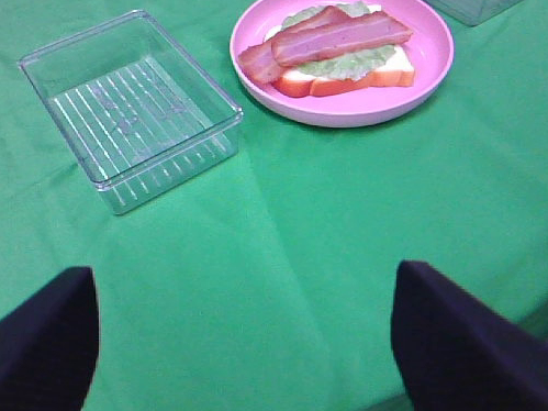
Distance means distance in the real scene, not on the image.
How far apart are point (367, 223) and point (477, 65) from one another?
222 millimetres

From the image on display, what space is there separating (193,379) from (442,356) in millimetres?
288

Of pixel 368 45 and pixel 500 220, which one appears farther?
pixel 368 45

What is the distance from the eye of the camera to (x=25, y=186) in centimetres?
45.8

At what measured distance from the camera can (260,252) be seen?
1.367 ft

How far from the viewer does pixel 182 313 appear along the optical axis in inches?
15.31

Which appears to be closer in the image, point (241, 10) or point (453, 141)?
point (453, 141)

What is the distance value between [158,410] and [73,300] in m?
0.275

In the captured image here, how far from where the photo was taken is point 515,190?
448 millimetres

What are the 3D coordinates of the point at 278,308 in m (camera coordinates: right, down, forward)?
(0.003, 0.072, 0.390)

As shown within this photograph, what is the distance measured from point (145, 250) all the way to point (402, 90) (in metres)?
0.278

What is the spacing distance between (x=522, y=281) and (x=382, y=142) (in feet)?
0.504

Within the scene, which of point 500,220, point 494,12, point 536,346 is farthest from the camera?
point 494,12

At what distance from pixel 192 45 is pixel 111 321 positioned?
31.2 cm

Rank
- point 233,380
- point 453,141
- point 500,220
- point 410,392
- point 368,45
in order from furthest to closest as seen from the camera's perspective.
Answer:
point 368,45 > point 453,141 > point 500,220 > point 233,380 > point 410,392

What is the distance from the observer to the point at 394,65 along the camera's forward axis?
1.650 feet

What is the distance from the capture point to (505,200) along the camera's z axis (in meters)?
0.442

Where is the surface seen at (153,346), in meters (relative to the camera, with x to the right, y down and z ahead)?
(-0.082, 0.096, 0.376)

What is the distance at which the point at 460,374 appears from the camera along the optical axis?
0.095m

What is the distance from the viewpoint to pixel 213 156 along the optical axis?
45.5 centimetres

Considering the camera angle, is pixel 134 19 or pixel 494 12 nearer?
pixel 134 19

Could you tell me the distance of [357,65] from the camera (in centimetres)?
49.8

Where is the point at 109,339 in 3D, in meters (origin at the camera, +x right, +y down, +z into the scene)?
(-0.114, 0.092, 0.379)
